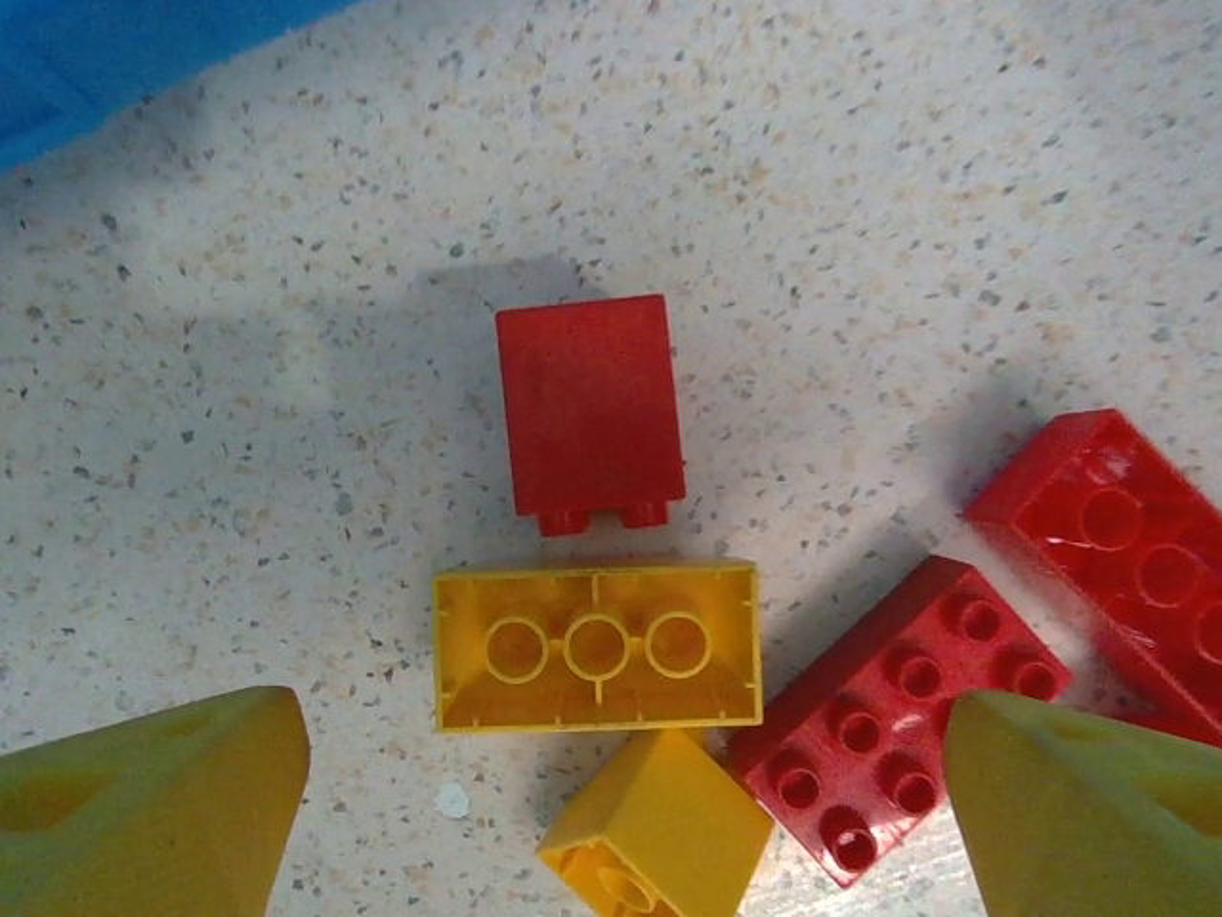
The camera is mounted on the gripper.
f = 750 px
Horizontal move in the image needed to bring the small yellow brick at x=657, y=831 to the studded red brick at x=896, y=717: right.
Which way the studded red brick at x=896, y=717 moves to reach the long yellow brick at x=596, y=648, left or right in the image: left.
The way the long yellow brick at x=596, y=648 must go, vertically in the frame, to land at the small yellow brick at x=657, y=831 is down.
